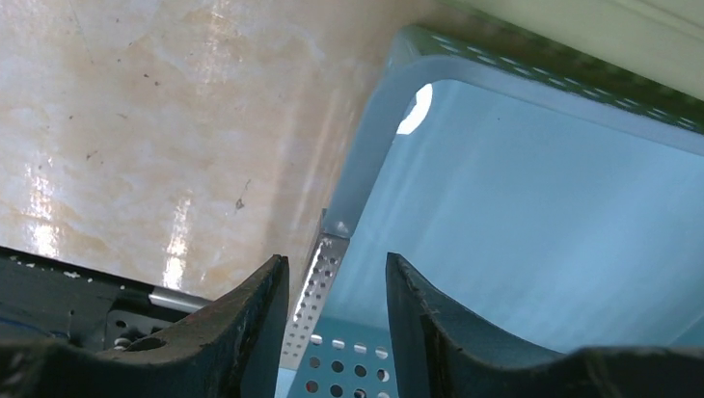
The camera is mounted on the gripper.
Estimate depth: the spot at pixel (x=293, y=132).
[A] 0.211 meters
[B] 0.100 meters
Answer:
[A] 0.211 meters
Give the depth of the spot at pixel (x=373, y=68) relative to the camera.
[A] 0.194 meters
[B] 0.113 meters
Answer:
[A] 0.194 meters
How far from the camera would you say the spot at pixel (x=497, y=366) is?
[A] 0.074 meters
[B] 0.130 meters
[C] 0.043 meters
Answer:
[C] 0.043 meters
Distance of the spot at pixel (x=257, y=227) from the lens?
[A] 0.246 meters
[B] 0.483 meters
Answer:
[A] 0.246 meters
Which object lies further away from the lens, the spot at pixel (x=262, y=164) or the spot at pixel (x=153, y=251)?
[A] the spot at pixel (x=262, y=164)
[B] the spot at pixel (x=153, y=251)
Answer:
[B] the spot at pixel (x=153, y=251)
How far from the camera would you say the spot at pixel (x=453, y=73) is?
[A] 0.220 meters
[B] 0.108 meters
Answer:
[B] 0.108 meters
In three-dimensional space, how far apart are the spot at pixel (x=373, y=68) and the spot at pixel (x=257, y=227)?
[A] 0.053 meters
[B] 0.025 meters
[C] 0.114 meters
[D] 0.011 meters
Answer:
[C] 0.114 meters
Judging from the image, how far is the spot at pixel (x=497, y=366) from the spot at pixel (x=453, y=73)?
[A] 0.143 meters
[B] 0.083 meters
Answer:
[B] 0.083 meters
